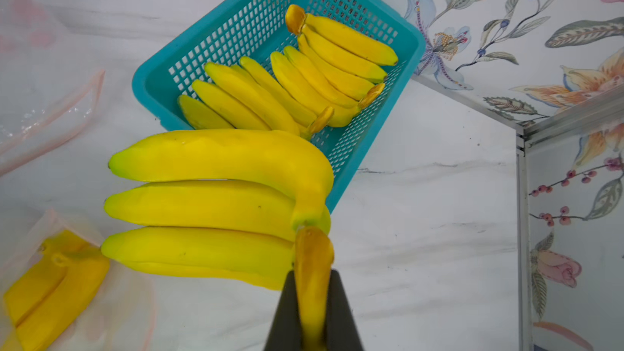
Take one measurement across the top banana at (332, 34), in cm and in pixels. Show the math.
Real span ≈ 17.8 cm
Edges: (285, 15), (397, 61)
Span in pixels = √((397 - 285)² + (61 - 15)²) = 121 px
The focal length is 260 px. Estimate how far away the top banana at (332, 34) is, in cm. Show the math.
Depth = focal length · real span / span in pixels = 260 · 17.8 / 121 = 38.2 cm
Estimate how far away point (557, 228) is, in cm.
47.4
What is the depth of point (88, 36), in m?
0.40
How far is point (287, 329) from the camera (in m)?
0.07
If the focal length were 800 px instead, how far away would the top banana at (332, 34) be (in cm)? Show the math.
Depth = focal length · real span / span in pixels = 800 · 17.8 / 121 = 117.7 cm
